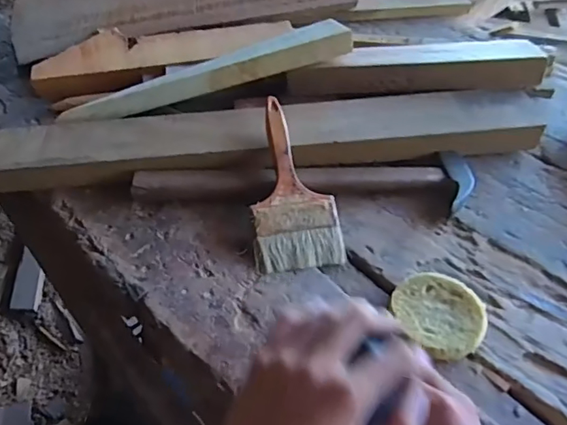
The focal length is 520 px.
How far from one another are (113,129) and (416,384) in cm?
42.4

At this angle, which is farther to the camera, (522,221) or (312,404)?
(522,221)

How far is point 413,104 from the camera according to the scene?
0.622 metres

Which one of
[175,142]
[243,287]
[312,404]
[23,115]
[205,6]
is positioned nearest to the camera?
[312,404]

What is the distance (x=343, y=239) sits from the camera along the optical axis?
1.810 ft

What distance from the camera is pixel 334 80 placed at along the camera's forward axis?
65.6 cm

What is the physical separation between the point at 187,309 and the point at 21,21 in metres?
0.550

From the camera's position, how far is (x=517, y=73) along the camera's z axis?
640 mm

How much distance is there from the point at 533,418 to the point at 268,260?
249 millimetres

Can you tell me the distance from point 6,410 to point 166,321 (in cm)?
83.6

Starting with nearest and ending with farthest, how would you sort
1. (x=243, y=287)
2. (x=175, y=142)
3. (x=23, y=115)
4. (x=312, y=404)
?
(x=312, y=404) < (x=243, y=287) < (x=175, y=142) < (x=23, y=115)

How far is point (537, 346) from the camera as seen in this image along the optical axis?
0.492 meters

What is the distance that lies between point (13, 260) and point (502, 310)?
46.68 inches

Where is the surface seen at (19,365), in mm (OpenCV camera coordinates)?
(-612, 354, 1148)

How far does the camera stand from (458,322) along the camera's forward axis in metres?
0.484

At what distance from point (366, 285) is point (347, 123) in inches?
7.21

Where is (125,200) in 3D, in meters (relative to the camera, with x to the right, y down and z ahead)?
(-0.181, -0.015, 0.571)

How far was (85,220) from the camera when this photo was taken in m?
0.549

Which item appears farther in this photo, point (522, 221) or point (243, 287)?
point (522, 221)

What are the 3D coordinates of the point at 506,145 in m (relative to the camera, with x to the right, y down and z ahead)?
(0.241, -0.077, 0.623)

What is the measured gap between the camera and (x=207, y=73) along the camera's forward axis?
61.5 centimetres

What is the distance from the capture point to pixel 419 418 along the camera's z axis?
0.346 meters

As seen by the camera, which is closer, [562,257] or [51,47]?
[562,257]
